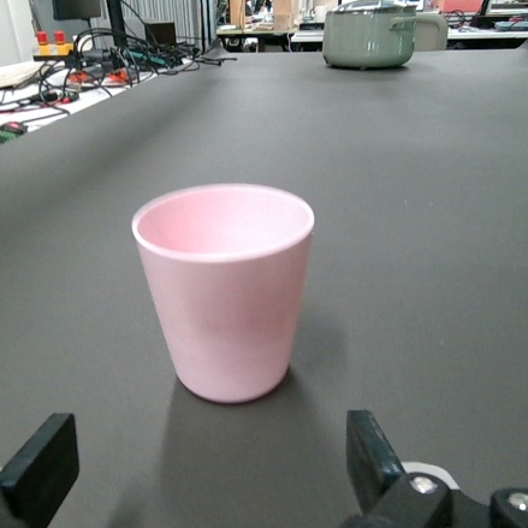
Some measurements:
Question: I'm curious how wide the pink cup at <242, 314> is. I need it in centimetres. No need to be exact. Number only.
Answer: 6

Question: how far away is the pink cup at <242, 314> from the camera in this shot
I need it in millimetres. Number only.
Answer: 181

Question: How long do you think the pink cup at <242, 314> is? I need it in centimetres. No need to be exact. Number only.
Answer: 10

